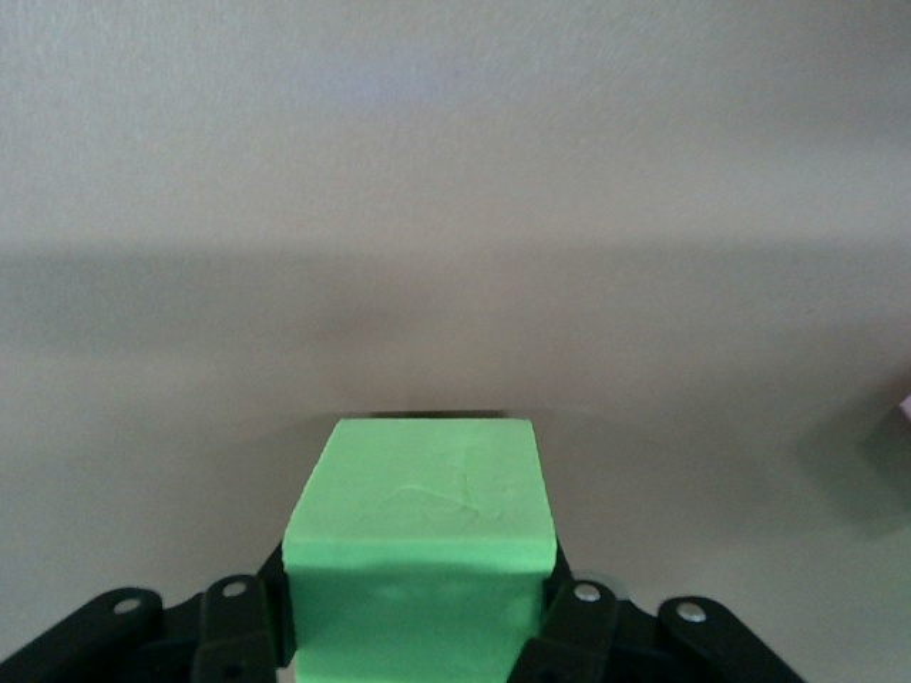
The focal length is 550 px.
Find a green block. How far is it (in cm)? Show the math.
Pixel: (419, 547)
Endpoints: (283, 550), (554, 550)
Span in pixels = 554 − 283 = 271 px
Physical span ≈ 5.6 cm
Depth = focal length × physical span ÷ span in pixels = 550 × 5.6 ÷ 271 = 11.4 cm
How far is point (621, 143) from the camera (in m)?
0.15
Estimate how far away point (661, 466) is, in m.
0.19
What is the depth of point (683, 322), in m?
0.17
